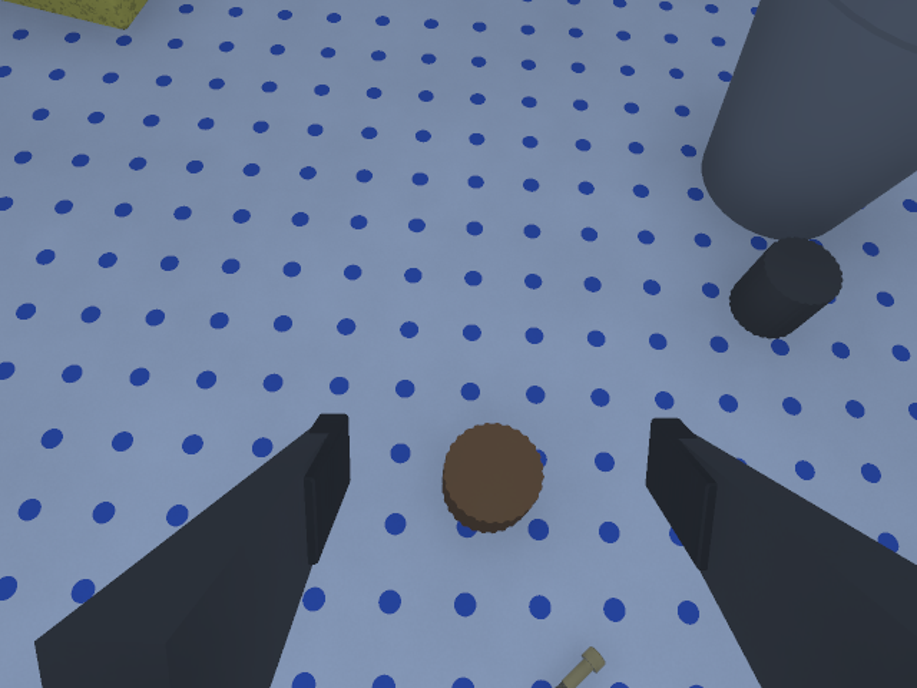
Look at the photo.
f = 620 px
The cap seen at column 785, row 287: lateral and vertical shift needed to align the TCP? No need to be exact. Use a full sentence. The planar move that aligns the end effector with the cap seen at column 785, row 287 is 4 inches right and 1 inch up.
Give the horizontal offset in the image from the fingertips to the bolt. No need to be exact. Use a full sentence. The left/right gap between the gripper fingers and the bolt measures 1 inch right.
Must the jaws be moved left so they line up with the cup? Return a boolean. false
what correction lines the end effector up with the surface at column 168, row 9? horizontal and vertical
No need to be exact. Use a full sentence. For a straight-on approach to the surface at column 168, row 9, shift the end effector 6 inches left and 6 inches up.
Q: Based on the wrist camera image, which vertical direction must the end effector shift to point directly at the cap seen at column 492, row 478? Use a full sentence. In the camera picture, the vertical way to aim at the cap seen at column 492, row 478 is down.
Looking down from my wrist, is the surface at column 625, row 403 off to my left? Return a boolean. false
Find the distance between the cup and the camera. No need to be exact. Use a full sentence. The depth at the cup is 7 inches.
